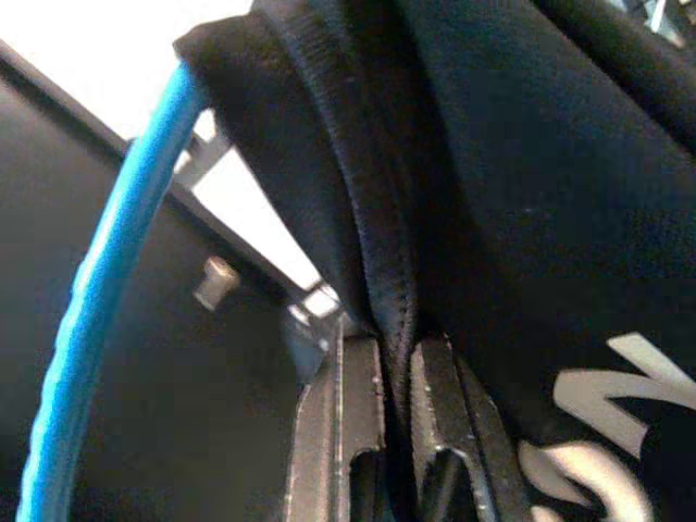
Prompt: i need the depth for the black garment at [521, 219]
I need it in centimeters. Reply in plain English.
Response: Approximately 8.6 cm.

Prompt: i need the depth for pixel [66, 372]
I need it in centimeters. Reply in plain English.
Response: Approximately 7.3 cm.

Prompt: i need the depth for pixel [502, 440]
I need it in centimeters. Reply in plain English.
Response: Approximately 6.8 cm.

Prompt: i need the depth for pixel [381, 294]
I need it in centimeters. Reply in plain English.
Response: Approximately 7.7 cm.

Prompt: i need the depth for pixel [522, 161]
I need it in centimeters. Reply in plain English.
Response: Approximately 8.1 cm.

Prompt: i need the depth for pixel [297, 214]
I need it in centimeters. Reply in plain English.
Response: Approximately 7.7 cm.

Prompt: what is distance of pixel [563, 355] to the camera
I need it in centimeters. Reply in plain English.
Response: Close to 9.9 cm.

